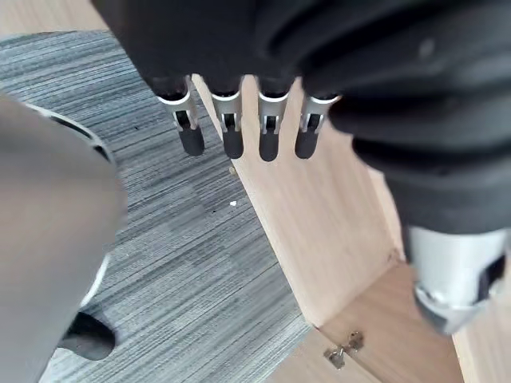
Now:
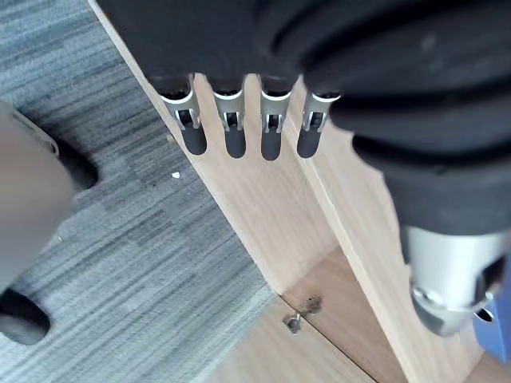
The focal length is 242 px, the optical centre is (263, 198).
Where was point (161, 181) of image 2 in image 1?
[220, 208]
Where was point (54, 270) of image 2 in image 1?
[118, 283]
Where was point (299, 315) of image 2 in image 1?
[341, 350]
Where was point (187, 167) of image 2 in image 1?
[243, 196]
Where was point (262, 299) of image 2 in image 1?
[296, 330]
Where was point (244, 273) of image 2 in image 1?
[283, 301]
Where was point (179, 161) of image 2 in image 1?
[237, 191]
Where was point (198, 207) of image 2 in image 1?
[248, 233]
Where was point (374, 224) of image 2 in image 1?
hidden
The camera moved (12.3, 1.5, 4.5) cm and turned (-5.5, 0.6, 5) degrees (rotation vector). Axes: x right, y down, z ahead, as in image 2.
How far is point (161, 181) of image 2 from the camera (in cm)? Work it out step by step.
Same point in image 1: (220, 208)
Lens distortion: small
Corrected for the turn = (220, 208) rotated by (5.5, -0.6, -5) degrees = (217, 189)
Disparity in x = 217 - 161 = 56 px
Pixels from centre = 217 - 263 = -46 px
Depth = (focal length * move right - pixels from centre * move ahead) / disparity = (242 * 12.3 - (-46) * 4.5) / 56 = (2976.6 - (-207)) / 56 = 3183.6 / 56 = 56.9 cm
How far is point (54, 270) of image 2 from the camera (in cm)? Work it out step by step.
Same point in image 1: (118, 283)
Lens distortion: small
Corrected for the turn = (118, 283) rotated by (5.5, -0.6, -5) degrees = (126, 270)
Disparity in x = 126 - 54 = 72 px
Pixels from centre = 126 - 263 = -137 px
Depth = (focal length * move right - pixels from centre * move ahead) / disparity = (242 * 12.3 - (-137) * 4.5) / 72 = (2976.6 - (-616.5)) / 72 = 3593.1 / 72 = 49.9 cm
